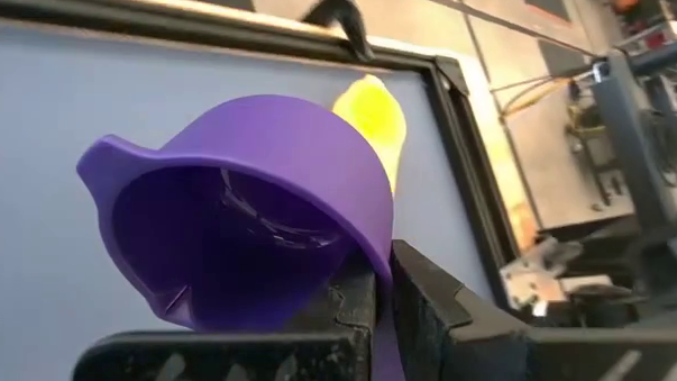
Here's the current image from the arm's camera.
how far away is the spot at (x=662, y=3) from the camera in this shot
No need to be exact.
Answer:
401cm
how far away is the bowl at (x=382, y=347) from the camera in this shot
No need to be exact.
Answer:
9cm
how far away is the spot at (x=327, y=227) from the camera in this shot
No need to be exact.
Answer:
14cm
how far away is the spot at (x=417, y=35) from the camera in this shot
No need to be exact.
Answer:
224cm
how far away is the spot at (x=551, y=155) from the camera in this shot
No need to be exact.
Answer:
290cm
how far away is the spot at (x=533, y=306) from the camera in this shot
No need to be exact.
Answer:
46cm
